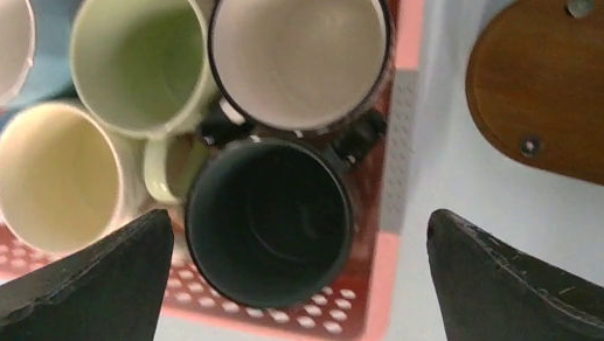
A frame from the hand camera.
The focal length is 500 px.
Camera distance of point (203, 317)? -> 270 mm
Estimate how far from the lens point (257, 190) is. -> 321 mm
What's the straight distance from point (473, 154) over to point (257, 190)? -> 136 mm
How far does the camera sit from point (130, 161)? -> 274 mm
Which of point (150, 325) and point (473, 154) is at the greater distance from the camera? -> point (473, 154)
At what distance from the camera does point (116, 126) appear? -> 269 mm
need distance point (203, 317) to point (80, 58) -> 158 mm
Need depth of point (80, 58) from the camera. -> 277 mm
